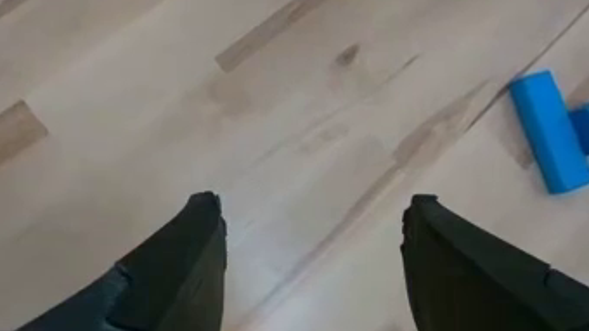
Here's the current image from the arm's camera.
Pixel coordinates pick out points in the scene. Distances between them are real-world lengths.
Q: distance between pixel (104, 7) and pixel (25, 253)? around 138 mm
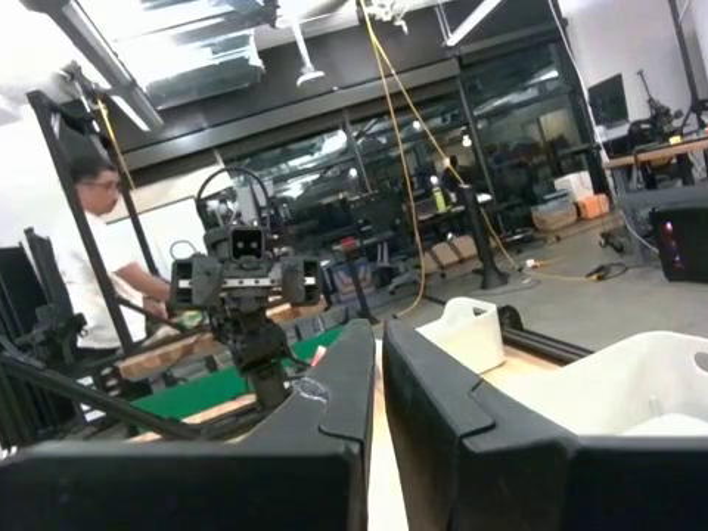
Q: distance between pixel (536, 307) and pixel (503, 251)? around 1298 mm
